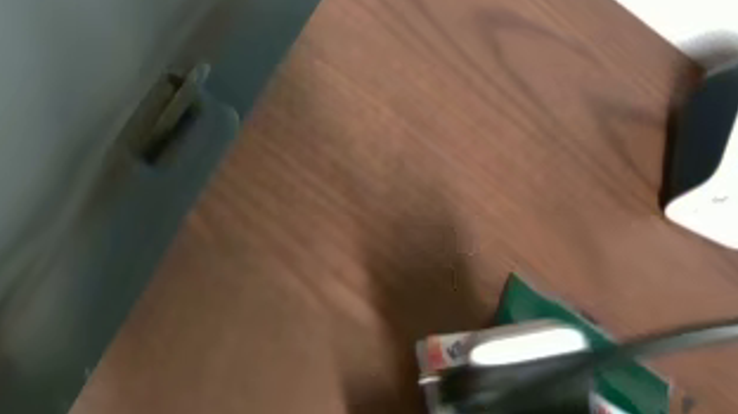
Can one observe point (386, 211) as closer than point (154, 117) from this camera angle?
No

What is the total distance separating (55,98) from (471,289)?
277mm

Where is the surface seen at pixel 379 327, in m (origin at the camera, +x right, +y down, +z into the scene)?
(0.005, 0.071, 0.460)

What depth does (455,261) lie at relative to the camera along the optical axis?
0.498 meters

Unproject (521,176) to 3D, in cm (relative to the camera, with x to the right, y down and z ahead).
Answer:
(10.1, -2.1, 54.2)

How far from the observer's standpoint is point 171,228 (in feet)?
0.425

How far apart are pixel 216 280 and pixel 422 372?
0.128 m

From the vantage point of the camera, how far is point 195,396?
398mm

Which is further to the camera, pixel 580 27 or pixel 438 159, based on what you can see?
pixel 580 27

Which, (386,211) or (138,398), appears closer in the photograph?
(138,398)

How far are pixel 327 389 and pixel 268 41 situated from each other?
0.310 metres

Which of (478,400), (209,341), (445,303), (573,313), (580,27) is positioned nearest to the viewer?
(478,400)

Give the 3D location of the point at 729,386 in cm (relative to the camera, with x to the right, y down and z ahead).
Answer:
(24.9, 12.6, 58.0)

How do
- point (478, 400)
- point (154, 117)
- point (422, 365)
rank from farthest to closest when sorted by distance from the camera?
point (422, 365) → point (478, 400) → point (154, 117)

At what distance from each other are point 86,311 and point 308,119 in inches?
14.26

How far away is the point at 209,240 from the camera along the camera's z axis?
0.424 m

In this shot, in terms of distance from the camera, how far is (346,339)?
0.448 metres

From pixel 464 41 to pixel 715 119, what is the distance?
0.608 feet

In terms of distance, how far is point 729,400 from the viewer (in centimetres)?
57.6

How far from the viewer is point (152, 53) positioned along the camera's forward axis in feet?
1.343

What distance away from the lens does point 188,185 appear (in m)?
0.132

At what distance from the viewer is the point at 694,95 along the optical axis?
2.024ft
